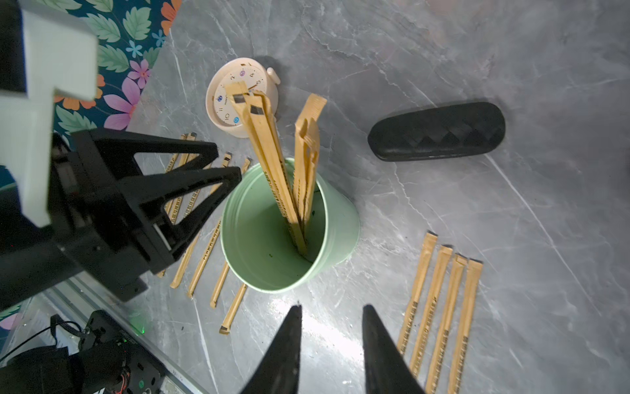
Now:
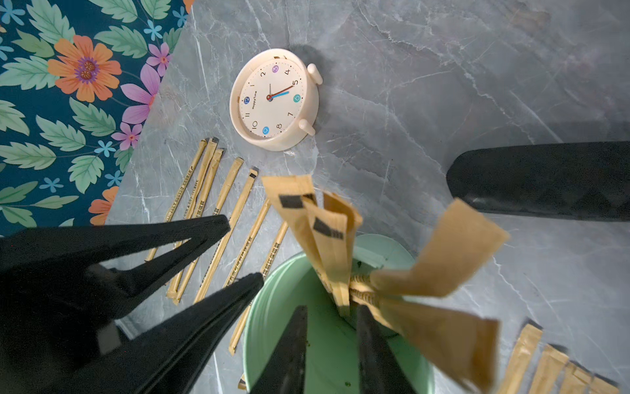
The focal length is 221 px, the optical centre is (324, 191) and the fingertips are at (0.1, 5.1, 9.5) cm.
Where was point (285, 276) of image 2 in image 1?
[249, 194]
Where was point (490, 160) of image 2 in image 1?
[391, 123]
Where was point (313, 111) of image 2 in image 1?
[274, 104]
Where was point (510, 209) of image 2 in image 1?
[406, 153]
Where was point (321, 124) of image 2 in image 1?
[280, 114]
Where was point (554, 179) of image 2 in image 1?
[427, 128]
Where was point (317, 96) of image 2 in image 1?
[276, 93]
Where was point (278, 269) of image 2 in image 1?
[245, 180]
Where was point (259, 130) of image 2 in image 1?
[231, 120]
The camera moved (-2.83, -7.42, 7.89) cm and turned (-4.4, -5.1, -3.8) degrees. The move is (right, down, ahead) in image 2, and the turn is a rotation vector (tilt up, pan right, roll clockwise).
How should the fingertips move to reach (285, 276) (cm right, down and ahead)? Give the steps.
Match in image 1: (249, 194)
Lens distortion: small
Without the rotation = (249, 194) rotated by (4.4, 5.1, 3.8) degrees = (271, 173)
Parallax in y = 173 - 276 = -103 px
Pixels from centre = 173 - 191 = -18 px
Depth = (focal length * move down - pixels from centre * move ahead) / parallax = (221 * (-7.42) - (-18) * 7.89) / (-103) = (-1639.82 - (-142.02)) / (-103) = -1497.8 / (-103) = 14.5 cm
Right of the camera: about -2.6 cm
Down from the camera: about 5.2 cm
From the fingertips = (right, down, depth) - fingertips = (-2.6, 5.2, 14.5) - (0.1, 5.1, 9.5) = (-2.7, 0.1, 5.0) cm
If I closed now, would that point be between the fingertips? no
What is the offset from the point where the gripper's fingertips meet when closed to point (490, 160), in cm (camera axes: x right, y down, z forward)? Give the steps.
Match in image 1: (391, 123)
Lens distortion: small
Without the rotation = (391, 123) rotated by (4.4, 5.1, 3.8) degrees = (421, 107)
Parallax in x = 421 - 490 = -69 px
Pixels from centre = 421 - 324 = 97 px
Depth = (focal length * move right - pixels from centre * move ahead) / parallax = (221 * (-2.83) - 97 * 7.89) / (-69) = (-625.43 - 765.33) / (-69) = -1390.76 / (-69) = 20.2 cm
Right of the camera: about 15.1 cm
Down from the camera: about -2.6 cm
From the fingertips = (right, down, depth) - fingertips = (15.1, -2.6, 20.2) - (0.1, 5.1, 9.5) = (15.0, -7.7, 10.7) cm
If I closed now, would that point be between the fingertips? no
